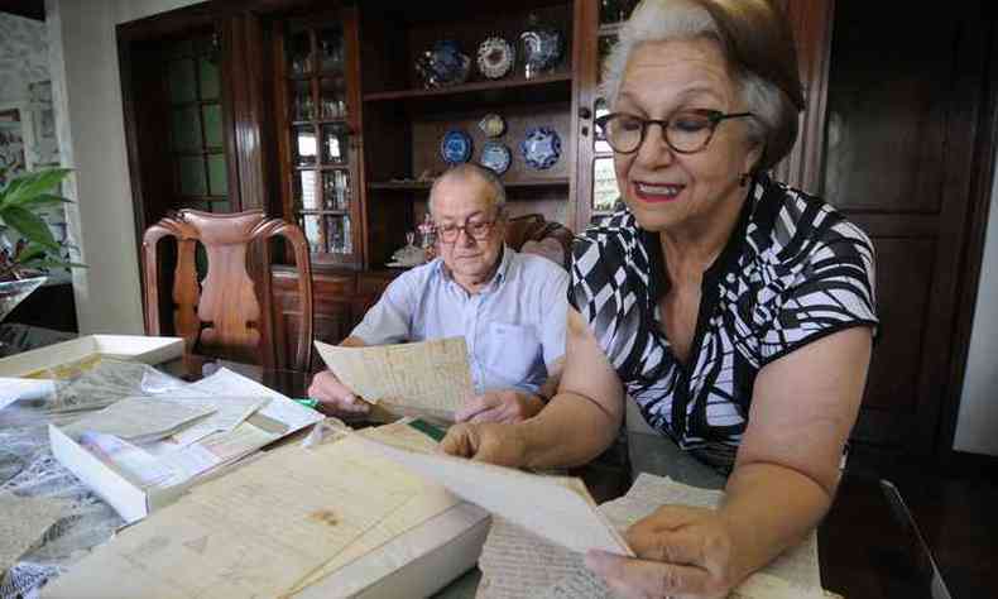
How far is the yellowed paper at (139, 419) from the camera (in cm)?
76.5
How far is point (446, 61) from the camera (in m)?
2.56
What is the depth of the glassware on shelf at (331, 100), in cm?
267.8
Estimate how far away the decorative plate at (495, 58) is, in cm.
249.8
